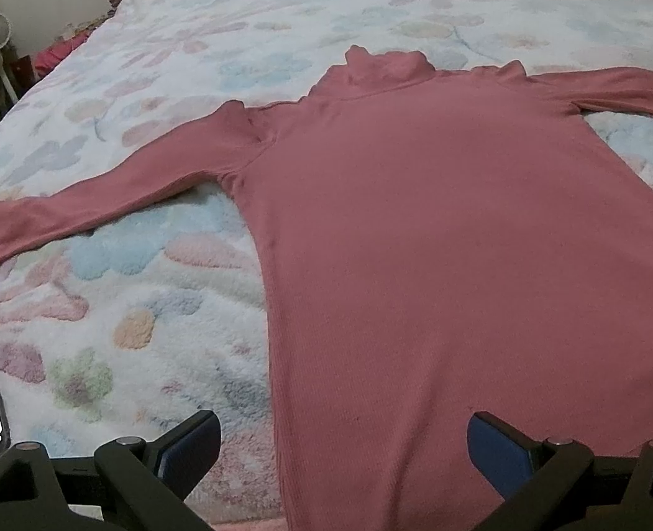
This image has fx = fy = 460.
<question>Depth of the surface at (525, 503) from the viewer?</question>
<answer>It's 6.8 centimeters away.</answer>
